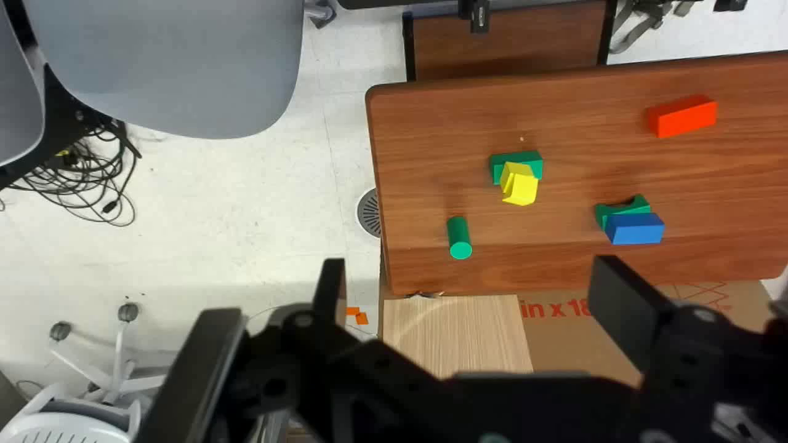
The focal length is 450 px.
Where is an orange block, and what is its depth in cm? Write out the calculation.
Location: (682, 115)
Opposite edges: (678, 99), (687, 131)
Apparent span = √((687 − 678)² + (131 − 99)²) = 33 px
True span ≈ 3.9 cm
Distance = focal length × true span / apparent span = 450 × 3.9 / 33 = 53.2 cm
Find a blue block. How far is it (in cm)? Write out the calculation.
Location: (633, 228)
Opposite edges: (634, 213), (635, 244)
Apparent span = √((635 − 634)² + (244 − 213)²) = 31 px
True span ≈ 4.2 cm
Distance = focal length × true span / apparent span = 450 × 4.2 / 31 = 61.0 cm
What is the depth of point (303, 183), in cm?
155.0
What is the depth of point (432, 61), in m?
1.267
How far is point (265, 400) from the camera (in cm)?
11.2
